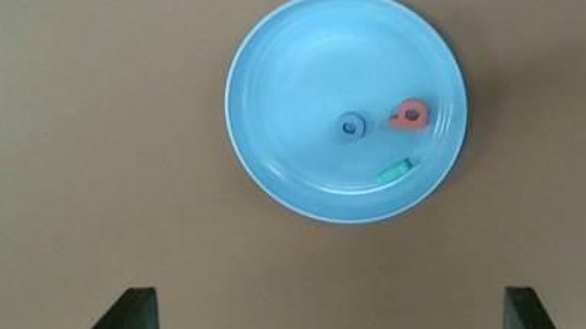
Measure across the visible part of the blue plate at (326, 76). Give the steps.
Physical size ≈ 19.7 cm
Edges: (225, 107), (465, 107)
Apparent size = 465 - 225 = 240 px
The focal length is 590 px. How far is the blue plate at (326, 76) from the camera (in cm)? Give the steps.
Distance = focal length · physical size / apparent size = 590 · 19.7 / 240 = 48.4 cm
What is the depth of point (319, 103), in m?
0.50
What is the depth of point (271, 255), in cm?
53.7
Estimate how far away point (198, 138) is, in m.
0.52
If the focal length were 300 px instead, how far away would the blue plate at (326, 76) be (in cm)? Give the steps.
Distance = focal length · physical size / apparent size = 300 · 19.7 / 240 = 24.6 cm
